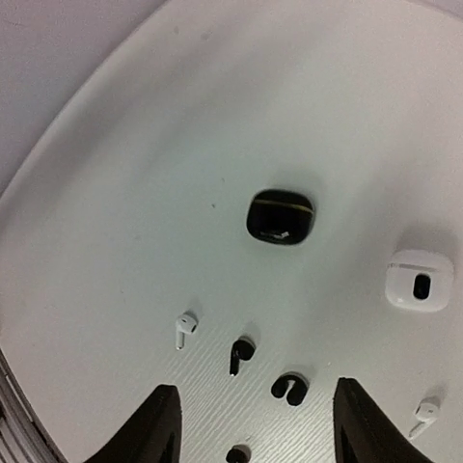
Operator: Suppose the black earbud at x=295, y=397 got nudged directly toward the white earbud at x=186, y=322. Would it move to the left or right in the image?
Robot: Left.
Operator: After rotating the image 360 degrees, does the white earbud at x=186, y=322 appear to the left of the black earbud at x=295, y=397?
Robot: Yes.
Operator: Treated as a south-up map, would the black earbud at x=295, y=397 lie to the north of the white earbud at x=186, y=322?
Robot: Yes.
